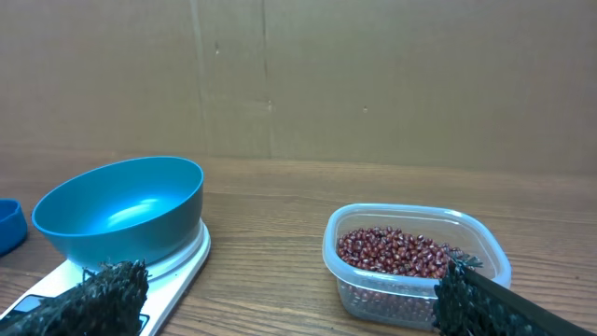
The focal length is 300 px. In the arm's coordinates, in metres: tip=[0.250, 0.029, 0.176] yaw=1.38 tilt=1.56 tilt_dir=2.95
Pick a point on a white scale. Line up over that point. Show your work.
White scale: pixel (173, 271)
Spot straight below the gripper: below the image
Error right in the image ≈ -0.136 m
Error up in the image ≈ 0.171 m
Image right, in the arm's axes = (cos(yaw), sin(yaw)) = (cos(1.38), sin(1.38)) = (0.190, 0.982)
Image up, in the arm's axes = (-sin(yaw), cos(yaw)) = (-0.982, 0.190)
Move = error right * image right + error up * image up = -0.136 * (0.190, 0.982) + 0.171 * (-0.982, 0.190) = (-0.194, -0.101) m
Target = tip + move = (0.250, 0.029) + (-0.194, -0.101) = (0.056, -0.072) m
Length of the move = sqrt((-0.194)^2 + (-0.101)^2) = 0.219 m
Already lined up (within 0.02 m)? 0.219 >= 0.02, so no
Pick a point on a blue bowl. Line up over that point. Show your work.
Blue bowl: pixel (118, 215)
Spot straight below the gripper: below the image
Error right in the image ≈ -0.232 m
Error up in the image ≈ 0.250 m
Image right, in the arm's axes = (cos(yaw), sin(yaw)) = (cos(1.38), sin(1.38)) = (0.190, 0.982)
Image up, in the arm's axes = (-sin(yaw), cos(yaw)) = (-0.982, 0.190)
Move = error right * image right + error up * image up = -0.232 * (0.190, 0.982) + 0.250 * (-0.982, 0.190) = (-0.290, -0.180) m
Target = tip + move = (0.250, 0.029) + (-0.290, -0.180) = (-0.040, -0.151) m
Length of the move = sqrt((-0.290)^2 + (-0.180)^2) = 0.341 m
Already lined up (within 0.02 m)? 0.341 >= 0.02, so no
